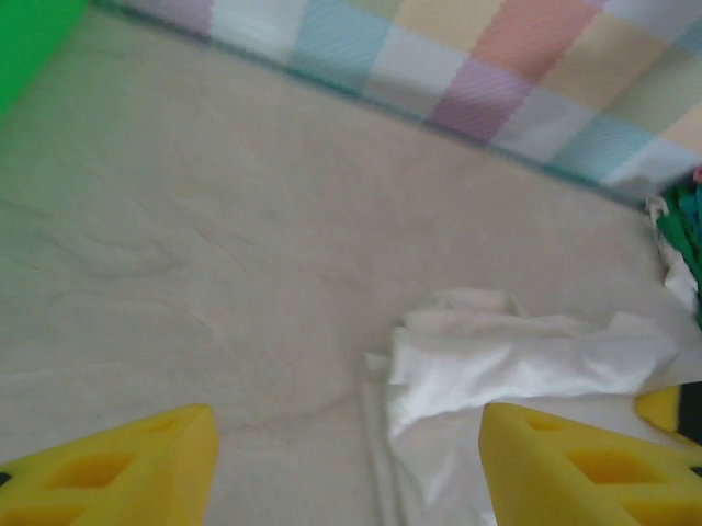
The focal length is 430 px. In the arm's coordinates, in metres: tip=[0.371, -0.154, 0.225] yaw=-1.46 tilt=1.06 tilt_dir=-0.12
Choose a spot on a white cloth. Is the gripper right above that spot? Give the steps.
White cloth: at (468, 351)
Going straight down, the gripper lands at: (219, 495)
Gap right in the image: about 0.159 m
Gap up in the image: about 0.095 m
Image right, in the arm's axes = (cos(yaw), sin(yaw)) = (cos(-1.46), sin(-1.46)) = (0.111, -0.994)
Image up, in the arm's axes = (-sin(yaw), cos(yaw)) = (0.994, 0.111)
Move = gap right * image right + gap up * image up = 0.159 * (0.111, -0.994) + 0.095 * (0.994, 0.111) = (0.112, -0.148) m
Target = tip + move = (0.371, -0.154) + (0.112, -0.148) = (0.483, -0.302) m
Length of the move = sqrt(0.112^2 + (-0.148)^2) = 0.186 m
Lined up (within 0.02 m)? 0.186 >= 0.02, so no
